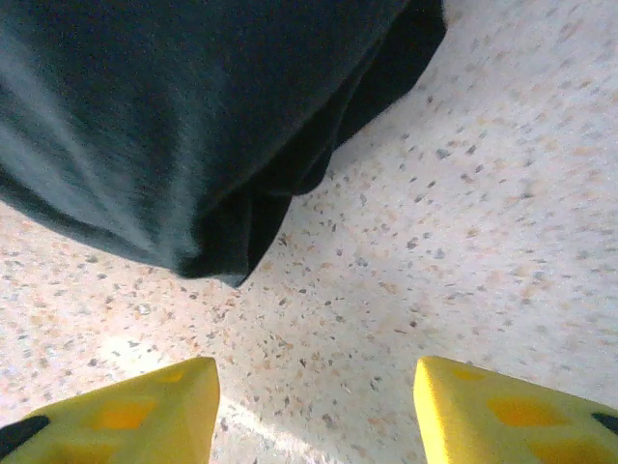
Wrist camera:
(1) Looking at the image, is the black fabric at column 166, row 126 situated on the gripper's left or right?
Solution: left
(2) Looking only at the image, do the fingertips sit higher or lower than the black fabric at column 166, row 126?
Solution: lower
